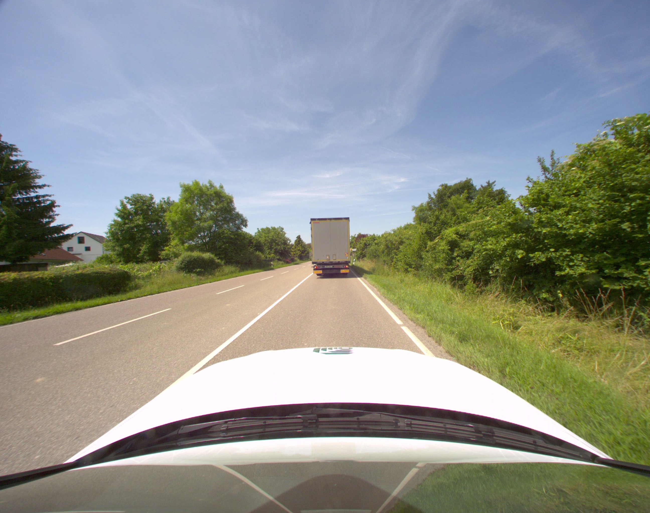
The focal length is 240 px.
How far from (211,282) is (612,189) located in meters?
19.1

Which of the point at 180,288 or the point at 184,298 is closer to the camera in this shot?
the point at 184,298

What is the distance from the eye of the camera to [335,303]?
25.2 feet

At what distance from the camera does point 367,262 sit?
30.8 m

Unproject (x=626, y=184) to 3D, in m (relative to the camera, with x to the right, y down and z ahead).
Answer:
(5.24, -1.23, 4.29)

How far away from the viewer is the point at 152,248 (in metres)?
46.4

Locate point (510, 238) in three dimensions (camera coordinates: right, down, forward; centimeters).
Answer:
(496, -46, 666)

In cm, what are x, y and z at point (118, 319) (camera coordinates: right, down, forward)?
(-557, 168, 643)

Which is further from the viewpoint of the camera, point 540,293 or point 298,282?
point 298,282

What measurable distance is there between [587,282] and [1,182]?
42.1 meters

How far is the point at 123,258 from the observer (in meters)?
45.5

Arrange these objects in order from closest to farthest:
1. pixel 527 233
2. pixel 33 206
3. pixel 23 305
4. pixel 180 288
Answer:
pixel 527 233
pixel 23 305
pixel 180 288
pixel 33 206

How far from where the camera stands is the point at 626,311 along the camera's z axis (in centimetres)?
485

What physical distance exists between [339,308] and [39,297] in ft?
41.9

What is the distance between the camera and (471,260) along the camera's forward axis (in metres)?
9.14

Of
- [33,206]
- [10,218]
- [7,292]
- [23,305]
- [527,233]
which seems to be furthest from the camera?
[33,206]

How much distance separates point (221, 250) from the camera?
26.8 meters

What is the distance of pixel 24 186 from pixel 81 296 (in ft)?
74.0

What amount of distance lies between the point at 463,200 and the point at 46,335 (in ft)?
139

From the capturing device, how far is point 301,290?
10.8 metres

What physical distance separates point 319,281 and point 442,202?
97.9 ft

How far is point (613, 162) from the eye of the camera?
444 cm

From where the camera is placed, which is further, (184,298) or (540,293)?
(184,298)
